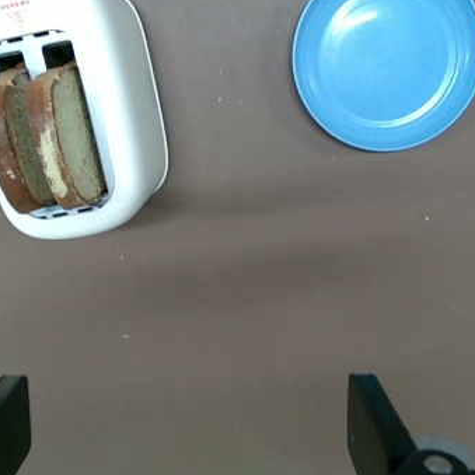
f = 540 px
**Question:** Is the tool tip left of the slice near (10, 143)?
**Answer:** No.

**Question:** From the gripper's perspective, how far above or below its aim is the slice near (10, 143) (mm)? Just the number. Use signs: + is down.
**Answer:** -69

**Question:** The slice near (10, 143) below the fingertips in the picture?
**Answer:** No.

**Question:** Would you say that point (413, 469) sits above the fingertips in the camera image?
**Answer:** No.

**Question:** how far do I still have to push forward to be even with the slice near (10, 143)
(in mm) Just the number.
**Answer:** 226

